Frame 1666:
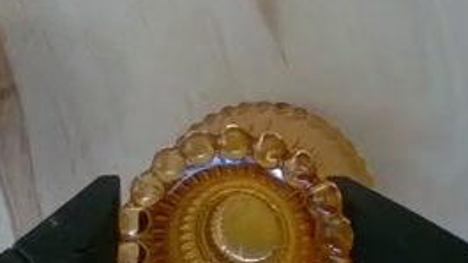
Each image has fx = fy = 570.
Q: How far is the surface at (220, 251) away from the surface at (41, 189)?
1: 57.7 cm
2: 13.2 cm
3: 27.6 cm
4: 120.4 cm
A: 2: 13.2 cm
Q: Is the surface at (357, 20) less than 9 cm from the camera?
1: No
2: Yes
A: 1: No
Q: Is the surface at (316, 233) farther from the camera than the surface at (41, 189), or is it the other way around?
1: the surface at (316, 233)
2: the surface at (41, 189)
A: 2: the surface at (41, 189)
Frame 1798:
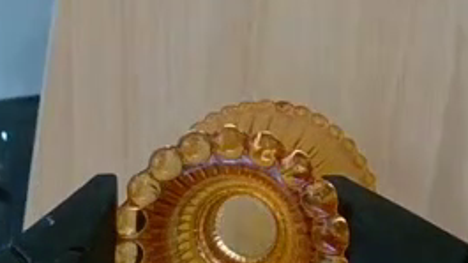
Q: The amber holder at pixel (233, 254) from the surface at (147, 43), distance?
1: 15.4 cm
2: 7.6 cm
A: 1: 15.4 cm
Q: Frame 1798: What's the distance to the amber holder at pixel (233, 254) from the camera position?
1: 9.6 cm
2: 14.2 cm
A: 1: 9.6 cm
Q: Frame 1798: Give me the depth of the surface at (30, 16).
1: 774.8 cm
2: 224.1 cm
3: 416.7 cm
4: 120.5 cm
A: 4: 120.5 cm
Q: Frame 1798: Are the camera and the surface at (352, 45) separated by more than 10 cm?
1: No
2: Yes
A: 2: Yes
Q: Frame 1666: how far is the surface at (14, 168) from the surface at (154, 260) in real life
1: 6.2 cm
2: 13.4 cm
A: 2: 13.4 cm
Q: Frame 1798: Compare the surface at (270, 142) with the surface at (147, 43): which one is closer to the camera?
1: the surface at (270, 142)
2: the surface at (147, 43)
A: 1: the surface at (270, 142)
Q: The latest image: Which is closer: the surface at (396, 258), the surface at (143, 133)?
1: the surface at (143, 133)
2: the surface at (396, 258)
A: 2: the surface at (396, 258)
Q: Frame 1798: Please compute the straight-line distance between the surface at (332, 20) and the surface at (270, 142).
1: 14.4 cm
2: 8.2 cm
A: 1: 14.4 cm
